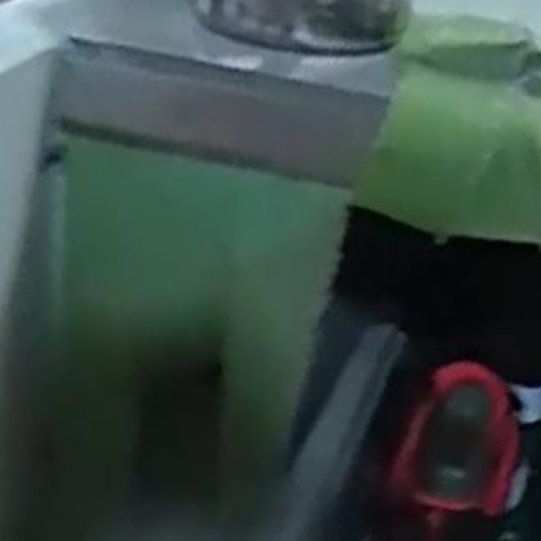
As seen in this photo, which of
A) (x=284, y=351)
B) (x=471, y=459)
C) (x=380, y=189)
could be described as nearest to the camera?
(x=380, y=189)

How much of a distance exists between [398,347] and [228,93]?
1.045 feet

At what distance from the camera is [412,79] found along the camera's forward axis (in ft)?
1.446

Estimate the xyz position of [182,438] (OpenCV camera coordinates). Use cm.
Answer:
(-3.4, 6.6, 52.0)

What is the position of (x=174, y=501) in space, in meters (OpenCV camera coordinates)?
(-0.039, 0.094, 0.536)

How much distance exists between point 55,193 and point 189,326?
0.072m

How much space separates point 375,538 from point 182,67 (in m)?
0.250

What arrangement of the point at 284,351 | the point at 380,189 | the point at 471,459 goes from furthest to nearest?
1. the point at 471,459
2. the point at 284,351
3. the point at 380,189

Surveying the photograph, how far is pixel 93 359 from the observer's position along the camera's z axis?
1.628 ft

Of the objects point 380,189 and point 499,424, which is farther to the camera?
point 499,424

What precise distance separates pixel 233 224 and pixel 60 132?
0.231 feet

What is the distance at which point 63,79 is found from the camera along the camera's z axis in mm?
476

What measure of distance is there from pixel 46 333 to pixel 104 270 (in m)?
0.031

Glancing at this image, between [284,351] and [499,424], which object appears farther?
[499,424]

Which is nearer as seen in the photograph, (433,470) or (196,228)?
(196,228)

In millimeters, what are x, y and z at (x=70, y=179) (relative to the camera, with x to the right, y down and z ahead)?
(-74, -33, 500)

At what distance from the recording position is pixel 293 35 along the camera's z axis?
0.507 m

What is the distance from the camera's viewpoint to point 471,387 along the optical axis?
2.022 feet

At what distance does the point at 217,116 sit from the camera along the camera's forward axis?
48.5cm

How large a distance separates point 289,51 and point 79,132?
8.2 cm

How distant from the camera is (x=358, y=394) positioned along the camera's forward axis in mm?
700

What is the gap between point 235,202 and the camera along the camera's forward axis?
488 mm

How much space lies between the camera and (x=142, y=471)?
0.526m
